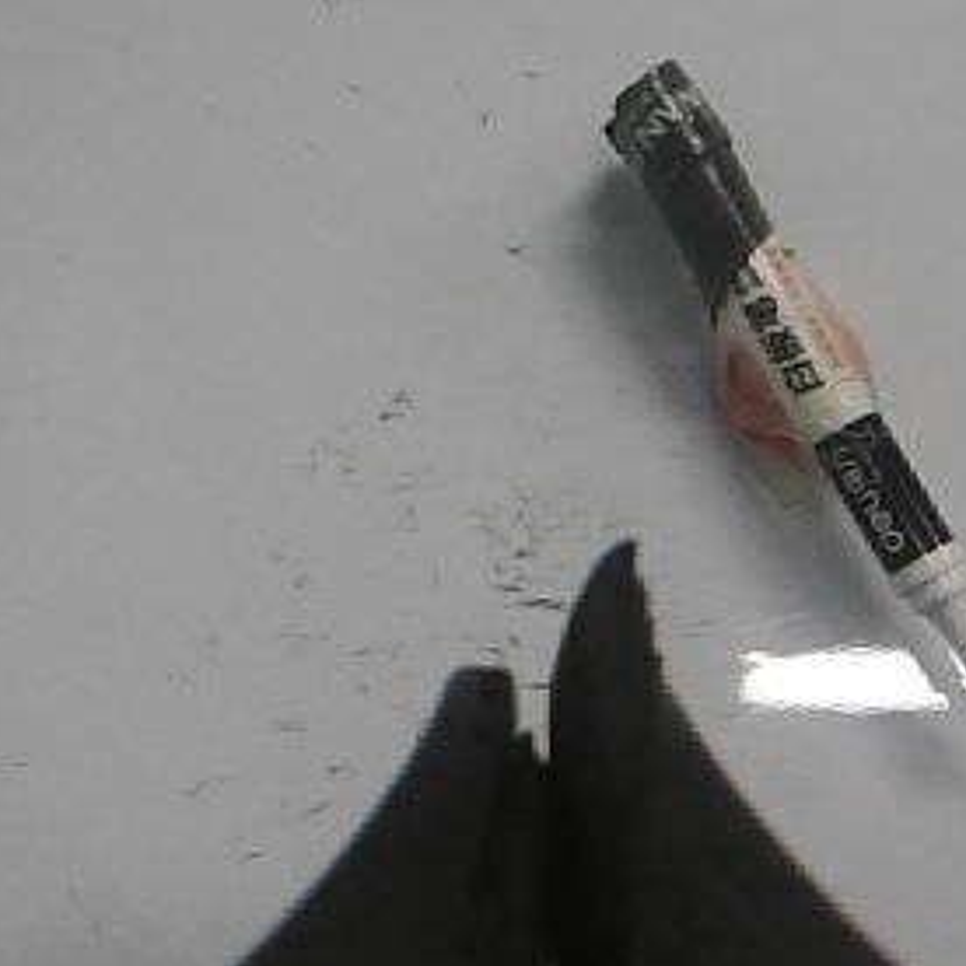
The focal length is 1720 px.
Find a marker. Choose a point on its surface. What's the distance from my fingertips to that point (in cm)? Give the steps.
Where the fingertips would meet: at (556, 892), depth ≈ 11.6 cm
Marker: at (775, 316), depth ≈ 32.5 cm
Forward = object depth - fingertip depth = 32.5 - 11.6 = 20.9 cm
Right of the fingertips ≈ 4.1 cm
Down from the fingertips ≈ -4.9 cm
Straight-line distance = √(forward² + right² + down²) = √(20.9² + 4.1² + (-4.9)²) = 21.9 cm
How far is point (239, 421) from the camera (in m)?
0.350
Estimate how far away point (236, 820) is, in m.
0.333
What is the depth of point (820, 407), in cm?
32.2
